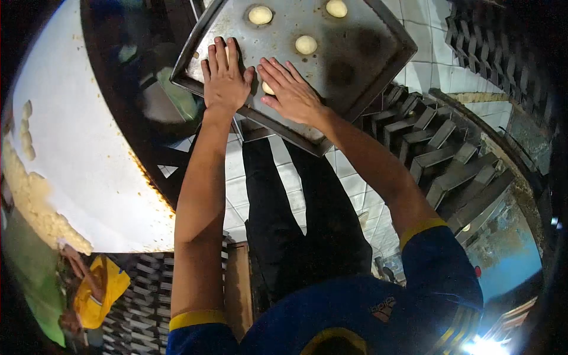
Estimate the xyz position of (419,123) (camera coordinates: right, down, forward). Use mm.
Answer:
(590, -246, 609)

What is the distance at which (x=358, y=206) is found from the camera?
1.75 m

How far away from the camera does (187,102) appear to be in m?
0.48

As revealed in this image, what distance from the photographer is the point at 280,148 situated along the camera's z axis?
1260mm

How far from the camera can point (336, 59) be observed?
0.38 meters

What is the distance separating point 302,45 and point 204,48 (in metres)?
0.23

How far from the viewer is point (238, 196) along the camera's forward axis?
1452 mm

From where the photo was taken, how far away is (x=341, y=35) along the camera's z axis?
33.4cm

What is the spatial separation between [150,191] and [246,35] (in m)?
0.40

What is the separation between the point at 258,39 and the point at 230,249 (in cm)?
181.9

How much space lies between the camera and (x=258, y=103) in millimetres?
440

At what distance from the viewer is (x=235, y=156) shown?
3.943 feet

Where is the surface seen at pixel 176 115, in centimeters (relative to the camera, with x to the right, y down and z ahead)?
(-33.8, -20.2, 48.5)

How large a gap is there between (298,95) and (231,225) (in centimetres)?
149.3

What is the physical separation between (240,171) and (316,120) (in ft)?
3.22

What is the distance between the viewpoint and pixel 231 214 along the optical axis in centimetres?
154.4

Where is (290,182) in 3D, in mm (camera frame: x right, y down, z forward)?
(50, 17, 1446)
